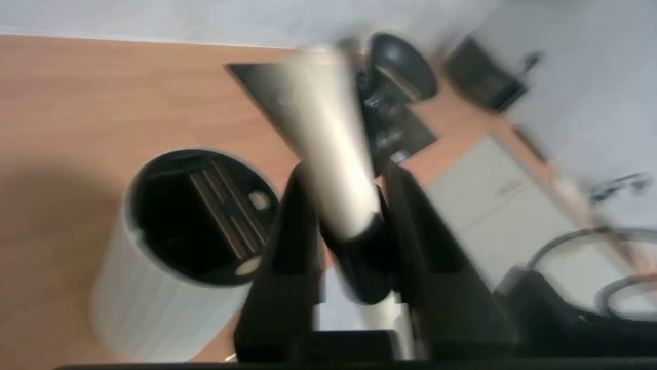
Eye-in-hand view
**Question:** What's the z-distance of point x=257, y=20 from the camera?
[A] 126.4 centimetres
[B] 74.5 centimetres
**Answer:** B

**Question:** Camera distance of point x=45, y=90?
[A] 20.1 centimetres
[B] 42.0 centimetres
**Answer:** B

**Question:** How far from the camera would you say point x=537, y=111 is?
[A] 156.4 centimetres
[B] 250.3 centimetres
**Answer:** A

